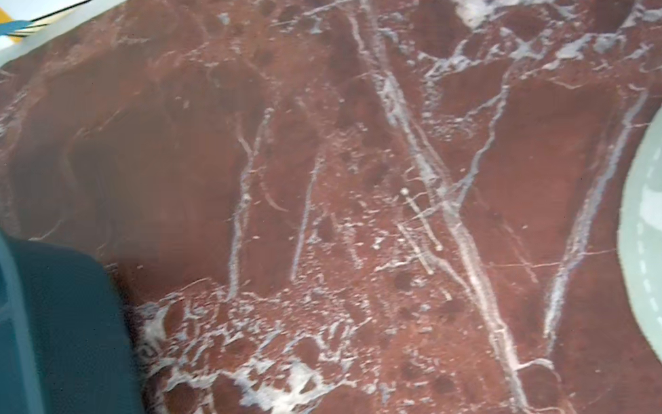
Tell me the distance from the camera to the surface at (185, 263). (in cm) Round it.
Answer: 30
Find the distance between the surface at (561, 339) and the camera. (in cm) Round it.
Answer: 19
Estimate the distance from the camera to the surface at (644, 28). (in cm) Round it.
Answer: 20
